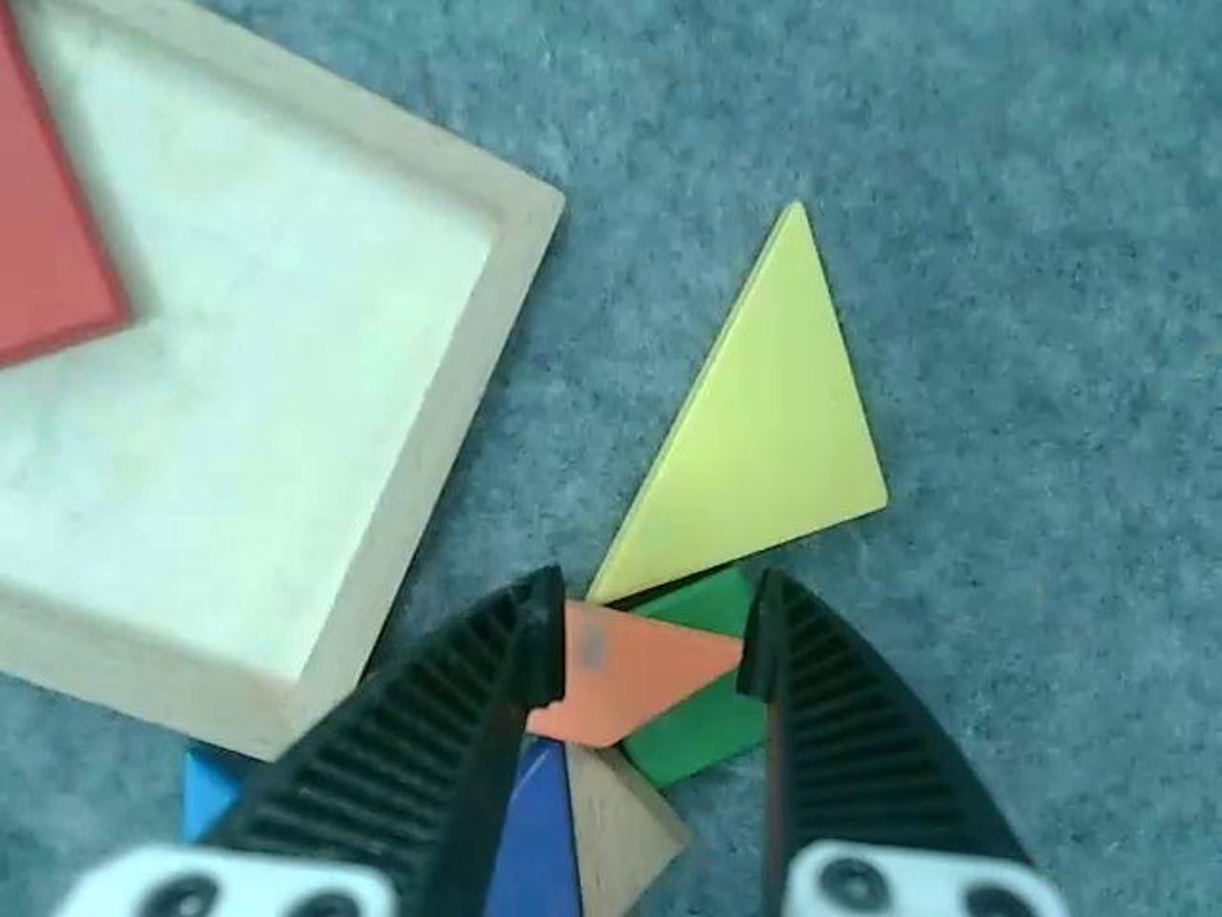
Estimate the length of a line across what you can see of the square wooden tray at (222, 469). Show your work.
Actual span: about 12.5 cm
Edge pixels: (38, 683), (306, 64)
Apparent span = sqrt((306 - 38)^2 + (683 - 64)^2) = 675 px
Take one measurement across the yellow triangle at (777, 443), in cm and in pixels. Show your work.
Actual span: about 4.9 cm
Edge pixels: (689, 398), (884, 498)
Apparent span = sqrt((884 - 689)^2 + (498 - 398)^2) = 219 px
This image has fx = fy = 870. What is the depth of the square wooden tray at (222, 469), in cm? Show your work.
Depth = focal length * actual span / apparent span = 870 * 12.5 / 675 = 16.1 cm
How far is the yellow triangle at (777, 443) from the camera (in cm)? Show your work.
Depth = focal length * actual span / apparent span = 870 * 4.9 / 219 = 19.5 cm
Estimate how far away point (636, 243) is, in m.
0.183
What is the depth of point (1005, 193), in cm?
20.1
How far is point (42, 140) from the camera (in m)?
0.154
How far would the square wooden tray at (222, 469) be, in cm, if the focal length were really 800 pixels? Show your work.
Depth = focal length * actual span / apparent span = 800 * 12.5 / 675 = 14.8 cm
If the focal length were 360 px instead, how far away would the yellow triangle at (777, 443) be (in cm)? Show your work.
Depth = focal length * actual span / apparent span = 360 * 4.9 / 219 = 8.1 cm
